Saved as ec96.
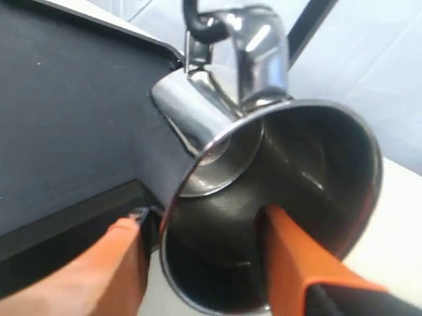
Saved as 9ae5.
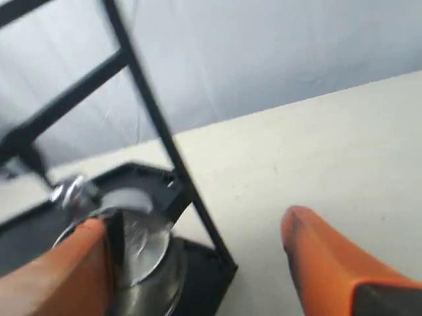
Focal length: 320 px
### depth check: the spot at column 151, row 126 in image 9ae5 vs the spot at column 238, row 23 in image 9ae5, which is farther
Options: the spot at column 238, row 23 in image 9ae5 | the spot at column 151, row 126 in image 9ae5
the spot at column 151, row 126 in image 9ae5

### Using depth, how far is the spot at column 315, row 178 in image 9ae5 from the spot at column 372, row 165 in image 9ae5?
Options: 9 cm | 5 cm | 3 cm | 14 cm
9 cm

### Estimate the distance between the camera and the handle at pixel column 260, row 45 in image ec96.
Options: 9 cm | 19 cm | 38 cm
9 cm

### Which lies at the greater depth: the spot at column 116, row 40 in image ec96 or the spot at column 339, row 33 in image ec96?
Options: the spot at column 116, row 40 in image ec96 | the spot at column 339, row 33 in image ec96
the spot at column 339, row 33 in image ec96

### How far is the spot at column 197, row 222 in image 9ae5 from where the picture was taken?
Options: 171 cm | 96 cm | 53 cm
53 cm

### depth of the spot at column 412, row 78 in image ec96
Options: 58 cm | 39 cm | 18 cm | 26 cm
58 cm

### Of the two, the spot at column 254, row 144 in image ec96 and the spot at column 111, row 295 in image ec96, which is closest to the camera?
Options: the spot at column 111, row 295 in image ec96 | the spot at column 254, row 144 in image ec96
the spot at column 111, row 295 in image ec96

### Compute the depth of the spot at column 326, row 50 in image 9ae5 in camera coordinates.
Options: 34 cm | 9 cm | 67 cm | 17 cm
67 cm

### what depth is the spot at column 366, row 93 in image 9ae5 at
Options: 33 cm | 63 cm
63 cm

